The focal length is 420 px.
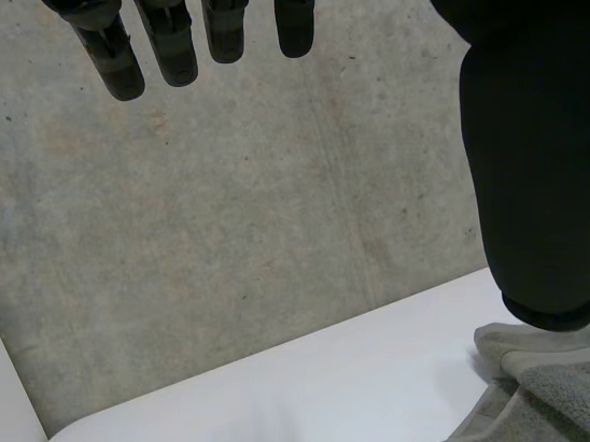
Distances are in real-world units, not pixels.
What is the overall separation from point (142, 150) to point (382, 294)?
0.468m

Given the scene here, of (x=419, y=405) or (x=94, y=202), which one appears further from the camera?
(x=94, y=202)

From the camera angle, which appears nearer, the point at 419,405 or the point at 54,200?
the point at 419,405

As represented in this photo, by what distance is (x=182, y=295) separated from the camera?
2.273 feet

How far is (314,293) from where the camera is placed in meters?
0.730

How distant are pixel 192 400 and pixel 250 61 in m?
0.526

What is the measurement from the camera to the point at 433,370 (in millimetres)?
534

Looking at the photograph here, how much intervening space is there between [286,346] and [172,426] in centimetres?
21.3

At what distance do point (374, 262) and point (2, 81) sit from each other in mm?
632

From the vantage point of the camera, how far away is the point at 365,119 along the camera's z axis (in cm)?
70.2

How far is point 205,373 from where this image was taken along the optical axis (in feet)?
2.340

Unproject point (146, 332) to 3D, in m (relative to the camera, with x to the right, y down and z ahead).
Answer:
(-0.238, 0.181, 0.692)

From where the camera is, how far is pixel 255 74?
0.663 m

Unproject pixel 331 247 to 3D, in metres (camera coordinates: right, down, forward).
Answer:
(0.062, 0.046, 0.723)

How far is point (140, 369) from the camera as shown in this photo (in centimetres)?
69.8

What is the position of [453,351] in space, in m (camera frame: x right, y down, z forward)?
(0.214, 0.175, 0.561)

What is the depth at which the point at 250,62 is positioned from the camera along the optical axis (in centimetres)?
65.9

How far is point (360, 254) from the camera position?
2.407ft

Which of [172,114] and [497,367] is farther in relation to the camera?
[172,114]

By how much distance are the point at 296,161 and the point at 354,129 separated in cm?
11.2

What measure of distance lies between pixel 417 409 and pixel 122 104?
580 millimetres
